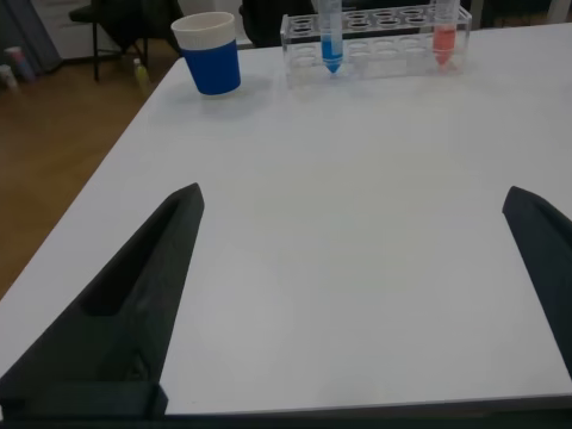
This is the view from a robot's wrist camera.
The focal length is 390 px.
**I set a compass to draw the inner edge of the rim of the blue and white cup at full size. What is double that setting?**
approx. 2.6 inches

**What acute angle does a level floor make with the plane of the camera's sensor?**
approx. 48°

